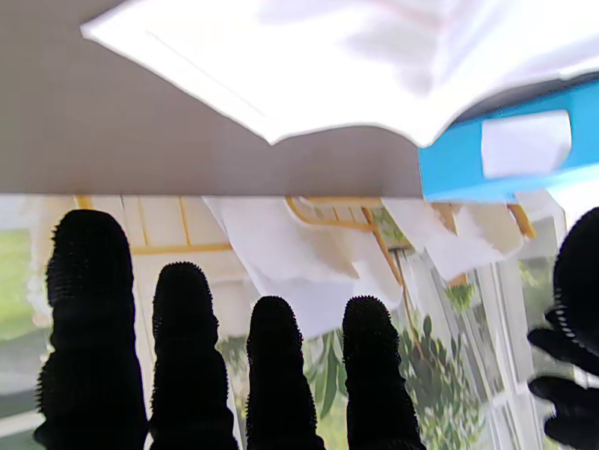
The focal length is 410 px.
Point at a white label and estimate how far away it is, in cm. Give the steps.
Position in the image: (526, 142)
Edge pixels: (523, 115), (529, 175)
Apparent size = sqrt((529 - 523)^2 + (175 - 115)^2) = 60 px
Physical size: about 4.4 cm
Distance = focal length * physical size / apparent size = 410 * 4.4 / 60 = 30.1 cm
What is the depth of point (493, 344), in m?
0.948
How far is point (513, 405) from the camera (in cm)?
92.0
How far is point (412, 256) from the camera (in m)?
0.836
